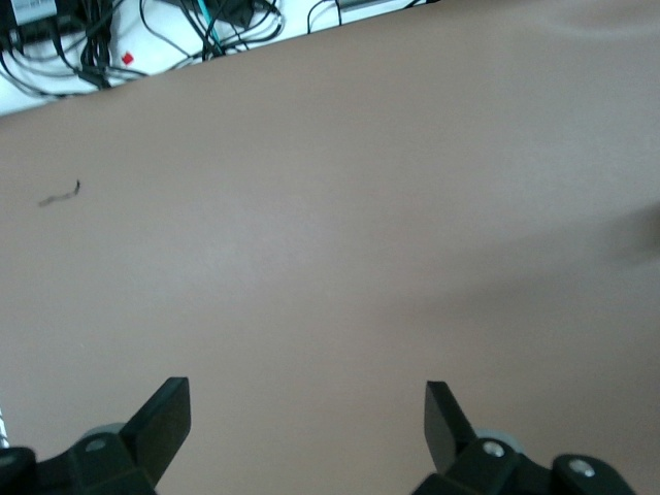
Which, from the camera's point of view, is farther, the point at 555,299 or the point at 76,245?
the point at 76,245

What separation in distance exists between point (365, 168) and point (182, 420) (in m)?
0.558

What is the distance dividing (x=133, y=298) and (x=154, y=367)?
0.125 meters

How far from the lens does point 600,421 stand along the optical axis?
633mm

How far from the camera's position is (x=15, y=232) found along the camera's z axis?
2.294 ft

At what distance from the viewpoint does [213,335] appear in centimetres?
67.8

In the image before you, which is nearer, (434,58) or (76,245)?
(434,58)

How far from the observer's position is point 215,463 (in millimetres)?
681

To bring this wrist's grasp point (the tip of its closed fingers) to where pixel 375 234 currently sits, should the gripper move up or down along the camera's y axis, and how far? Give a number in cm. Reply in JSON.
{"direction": "up", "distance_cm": 9.1}

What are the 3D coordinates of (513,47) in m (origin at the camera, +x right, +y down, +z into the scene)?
(0.288, -0.327, 0.636)

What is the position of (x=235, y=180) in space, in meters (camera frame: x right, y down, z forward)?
(-0.164, -0.119, 0.671)

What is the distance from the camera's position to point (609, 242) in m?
0.629

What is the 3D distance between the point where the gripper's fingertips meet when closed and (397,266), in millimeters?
504

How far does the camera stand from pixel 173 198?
2.230 ft

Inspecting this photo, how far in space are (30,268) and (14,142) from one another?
223 mm

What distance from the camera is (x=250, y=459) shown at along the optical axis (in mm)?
677

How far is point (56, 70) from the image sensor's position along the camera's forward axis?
0.686m

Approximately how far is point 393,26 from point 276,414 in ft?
2.202

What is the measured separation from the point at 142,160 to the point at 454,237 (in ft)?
1.774

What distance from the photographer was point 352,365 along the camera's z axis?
662 millimetres

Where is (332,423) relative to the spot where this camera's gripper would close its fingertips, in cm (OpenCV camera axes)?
(0.9, 22.4, 50.1)

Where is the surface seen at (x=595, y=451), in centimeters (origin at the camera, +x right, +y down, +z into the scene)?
(42.0, 31.9, 63.4)

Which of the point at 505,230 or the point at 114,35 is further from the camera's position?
the point at 114,35

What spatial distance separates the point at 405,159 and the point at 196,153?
0.351m

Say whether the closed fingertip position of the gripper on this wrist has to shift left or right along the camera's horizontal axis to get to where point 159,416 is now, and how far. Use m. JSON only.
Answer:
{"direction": "left", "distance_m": 0.045}
